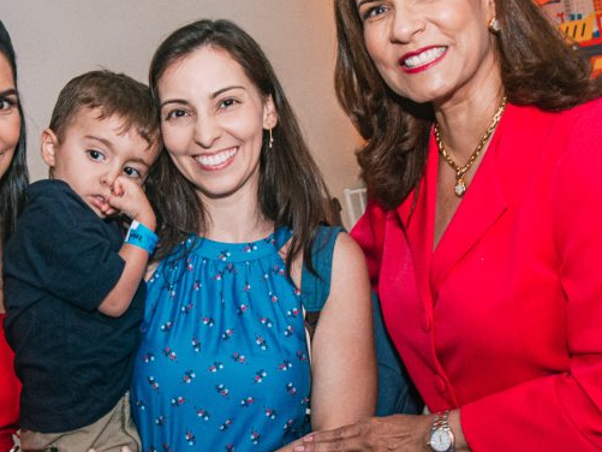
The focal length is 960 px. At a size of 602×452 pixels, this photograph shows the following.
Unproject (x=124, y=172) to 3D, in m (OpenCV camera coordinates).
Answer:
(-0.35, -0.11, 1.89)

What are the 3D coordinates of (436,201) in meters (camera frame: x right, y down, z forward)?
(0.24, -0.04, 1.74)

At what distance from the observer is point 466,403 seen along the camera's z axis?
5.25ft

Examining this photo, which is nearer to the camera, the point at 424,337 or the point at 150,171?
the point at 424,337

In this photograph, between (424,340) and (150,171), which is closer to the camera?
(424,340)

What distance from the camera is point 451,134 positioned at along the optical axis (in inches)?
68.8

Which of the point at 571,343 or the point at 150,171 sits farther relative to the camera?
the point at 150,171

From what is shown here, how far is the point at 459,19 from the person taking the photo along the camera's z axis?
162 centimetres

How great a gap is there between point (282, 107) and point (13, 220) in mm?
610

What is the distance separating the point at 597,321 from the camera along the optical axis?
1419 mm

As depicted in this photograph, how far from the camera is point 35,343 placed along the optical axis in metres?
1.68

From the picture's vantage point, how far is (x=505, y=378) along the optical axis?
1.56 metres

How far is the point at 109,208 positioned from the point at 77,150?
141mm

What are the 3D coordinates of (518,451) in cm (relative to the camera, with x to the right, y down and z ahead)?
(33, 34, 148)

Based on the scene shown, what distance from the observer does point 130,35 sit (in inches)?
259

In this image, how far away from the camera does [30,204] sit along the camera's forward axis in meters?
1.82

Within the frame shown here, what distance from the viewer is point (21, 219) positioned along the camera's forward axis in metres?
1.82

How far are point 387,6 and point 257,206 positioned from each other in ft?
1.46

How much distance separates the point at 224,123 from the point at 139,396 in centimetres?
51

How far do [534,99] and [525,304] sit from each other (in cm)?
35

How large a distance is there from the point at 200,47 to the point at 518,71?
1.84 ft
